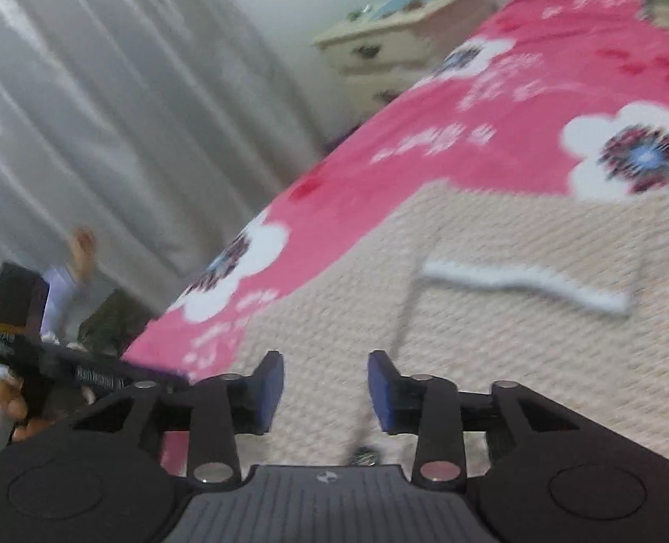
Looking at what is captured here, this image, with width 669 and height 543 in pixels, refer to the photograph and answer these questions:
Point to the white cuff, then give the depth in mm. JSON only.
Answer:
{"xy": [523, 283], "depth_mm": 287}

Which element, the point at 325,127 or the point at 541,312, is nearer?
the point at 541,312

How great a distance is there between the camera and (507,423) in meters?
0.067

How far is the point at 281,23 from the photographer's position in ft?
4.032

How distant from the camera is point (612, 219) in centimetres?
27.1

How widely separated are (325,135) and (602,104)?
123.0cm

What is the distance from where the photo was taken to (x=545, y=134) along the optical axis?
1.386 ft

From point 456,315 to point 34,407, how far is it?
0.329m

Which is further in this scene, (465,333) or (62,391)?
(465,333)

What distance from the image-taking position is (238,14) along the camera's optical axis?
114.3 cm

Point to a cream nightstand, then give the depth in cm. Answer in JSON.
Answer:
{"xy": [398, 34], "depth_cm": 94.0}

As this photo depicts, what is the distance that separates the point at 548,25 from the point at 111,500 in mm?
905

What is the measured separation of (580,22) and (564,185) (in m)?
0.523

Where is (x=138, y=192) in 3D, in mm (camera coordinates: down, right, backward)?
(-260, -647, -1156)

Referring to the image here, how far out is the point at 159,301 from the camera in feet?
4.399

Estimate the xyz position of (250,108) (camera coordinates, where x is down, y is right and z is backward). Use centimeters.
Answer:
(-57.0, -29.4, -126.8)

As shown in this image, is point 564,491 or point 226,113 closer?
point 564,491

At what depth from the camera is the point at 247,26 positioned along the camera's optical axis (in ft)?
3.857

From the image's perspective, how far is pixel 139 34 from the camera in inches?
37.94
